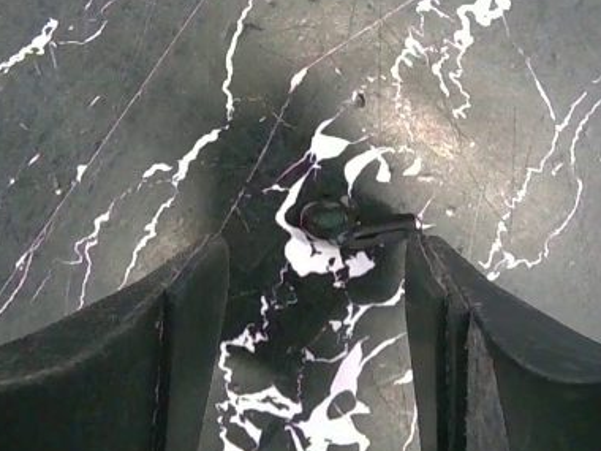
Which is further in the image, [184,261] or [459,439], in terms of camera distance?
[184,261]

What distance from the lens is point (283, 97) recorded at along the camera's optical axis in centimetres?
16.5

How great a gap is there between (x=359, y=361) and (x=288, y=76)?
8.2 cm

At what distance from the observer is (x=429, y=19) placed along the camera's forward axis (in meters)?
0.16

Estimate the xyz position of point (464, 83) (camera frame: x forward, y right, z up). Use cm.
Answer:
(16.3, 4.4, 3.9)

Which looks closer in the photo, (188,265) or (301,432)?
(188,265)

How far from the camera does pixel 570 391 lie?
1.83 inches

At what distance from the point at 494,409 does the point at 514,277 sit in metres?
0.11

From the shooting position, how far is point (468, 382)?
80 mm

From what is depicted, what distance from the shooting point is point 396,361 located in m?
0.18

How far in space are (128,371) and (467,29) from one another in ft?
0.41

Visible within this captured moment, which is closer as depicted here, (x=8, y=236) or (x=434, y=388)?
(x=434, y=388)

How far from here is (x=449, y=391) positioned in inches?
3.63

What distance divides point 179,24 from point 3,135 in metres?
0.06

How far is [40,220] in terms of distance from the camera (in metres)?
0.17

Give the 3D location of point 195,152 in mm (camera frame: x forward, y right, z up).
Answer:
(169, -28, 20)

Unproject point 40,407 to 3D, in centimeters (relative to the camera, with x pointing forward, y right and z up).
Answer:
(5.6, -2.2, -1.5)

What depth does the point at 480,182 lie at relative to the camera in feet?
0.55

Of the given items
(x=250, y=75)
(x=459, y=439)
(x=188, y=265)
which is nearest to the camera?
(x=459, y=439)

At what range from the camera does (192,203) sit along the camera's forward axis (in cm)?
17.1

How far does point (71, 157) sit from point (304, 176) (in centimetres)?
6.2

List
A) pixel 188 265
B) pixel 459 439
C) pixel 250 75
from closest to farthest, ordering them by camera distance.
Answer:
pixel 459 439 → pixel 188 265 → pixel 250 75

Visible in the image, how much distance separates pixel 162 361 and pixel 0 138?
10.5cm
